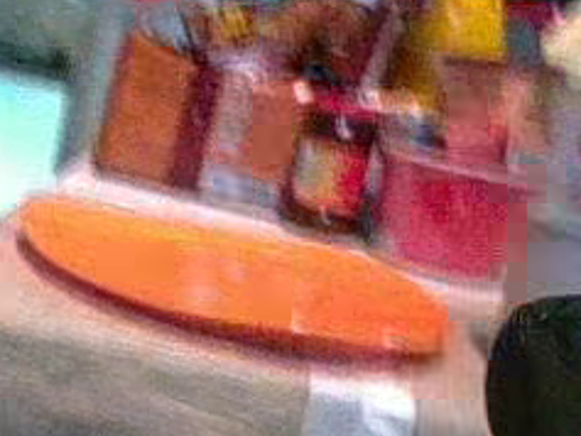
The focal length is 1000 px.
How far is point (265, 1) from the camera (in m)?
0.781
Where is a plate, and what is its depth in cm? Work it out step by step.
Location: (236, 280)
Edges: (15, 225), (450, 334)
Size in pixels = √((450 − 15)² + (334 − 225)²) = 448 px
Physical size ≈ 21.6 cm
Depth = focal length × physical size ÷ size in pixels = 1000 × 21.6 ÷ 448 = 48.2 cm
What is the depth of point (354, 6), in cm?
76.6
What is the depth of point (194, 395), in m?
0.398
